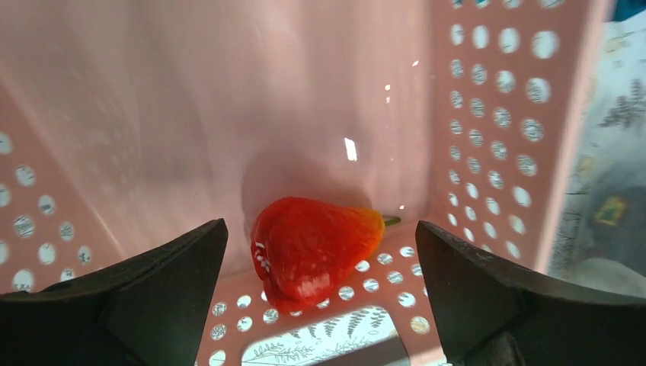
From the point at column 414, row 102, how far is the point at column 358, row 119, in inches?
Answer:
1.3 in
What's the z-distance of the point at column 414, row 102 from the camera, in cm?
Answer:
17.9 cm
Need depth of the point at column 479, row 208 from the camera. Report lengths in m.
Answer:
0.165 m
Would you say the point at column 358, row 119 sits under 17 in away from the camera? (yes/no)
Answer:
yes
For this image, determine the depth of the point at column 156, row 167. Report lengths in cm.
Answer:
16.7 cm
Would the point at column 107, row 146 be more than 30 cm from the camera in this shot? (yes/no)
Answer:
no
